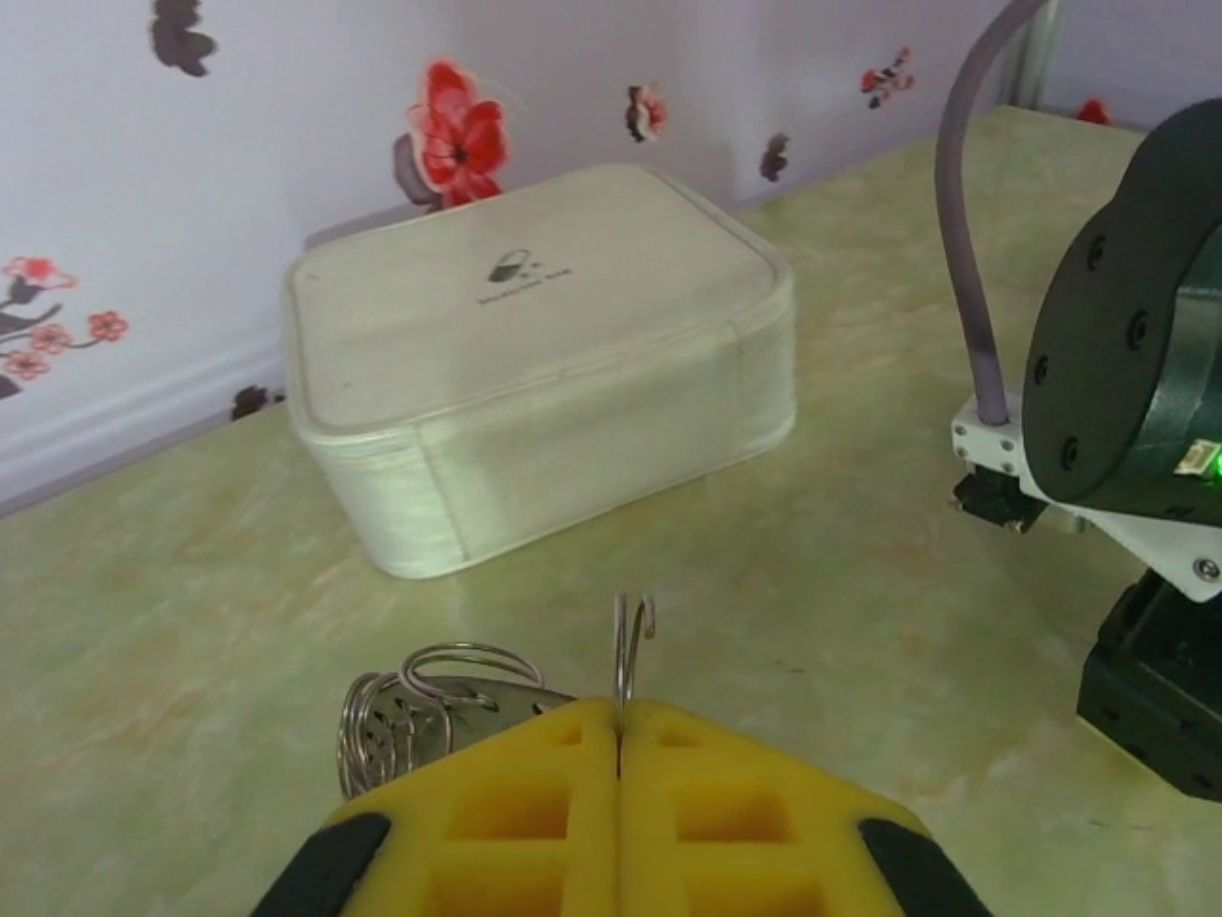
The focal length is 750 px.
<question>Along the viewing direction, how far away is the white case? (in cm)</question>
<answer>35.0</answer>
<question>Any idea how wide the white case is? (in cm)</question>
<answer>24.0</answer>
